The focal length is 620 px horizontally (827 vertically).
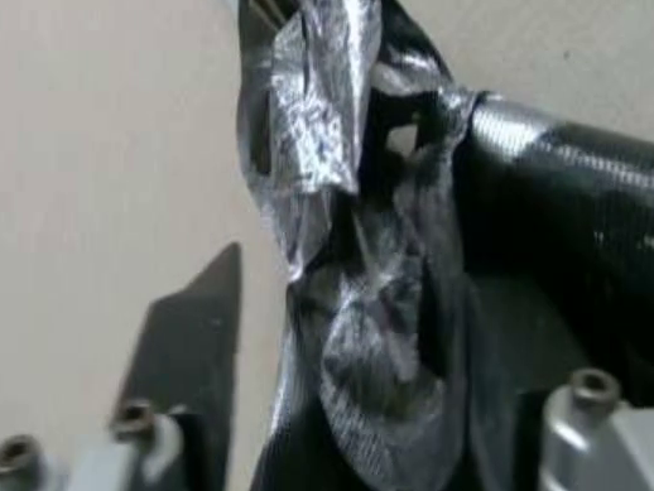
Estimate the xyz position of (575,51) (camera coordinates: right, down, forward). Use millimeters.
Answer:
(50, -30, 126)

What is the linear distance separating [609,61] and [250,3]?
0.240 ft

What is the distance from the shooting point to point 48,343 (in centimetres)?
25.3

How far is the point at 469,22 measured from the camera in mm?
137

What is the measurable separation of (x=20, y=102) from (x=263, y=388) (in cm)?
15.3

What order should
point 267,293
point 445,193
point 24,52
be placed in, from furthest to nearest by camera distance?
point 24,52 → point 267,293 → point 445,193

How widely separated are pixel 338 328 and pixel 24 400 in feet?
0.693

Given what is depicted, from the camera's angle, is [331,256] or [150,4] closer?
[331,256]

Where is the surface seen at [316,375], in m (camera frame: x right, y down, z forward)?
(-0.002, 0.019, 0.122)

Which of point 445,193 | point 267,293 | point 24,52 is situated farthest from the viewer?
point 24,52

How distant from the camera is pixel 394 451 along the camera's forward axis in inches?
4.47

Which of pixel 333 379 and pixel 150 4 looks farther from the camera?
pixel 150 4

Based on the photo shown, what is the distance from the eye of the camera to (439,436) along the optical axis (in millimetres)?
112

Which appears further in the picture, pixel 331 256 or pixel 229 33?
pixel 229 33

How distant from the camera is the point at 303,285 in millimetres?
124

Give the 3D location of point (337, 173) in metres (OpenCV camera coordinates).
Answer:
(0.002, -0.010, 0.112)

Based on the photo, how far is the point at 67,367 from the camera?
24.5 centimetres

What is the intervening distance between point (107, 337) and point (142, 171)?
0.053 meters

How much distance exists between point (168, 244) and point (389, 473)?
0.369ft

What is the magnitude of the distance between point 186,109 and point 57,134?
0.078m

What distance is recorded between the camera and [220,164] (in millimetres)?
185

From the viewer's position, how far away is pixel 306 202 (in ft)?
0.394

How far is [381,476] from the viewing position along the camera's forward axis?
0.115 meters
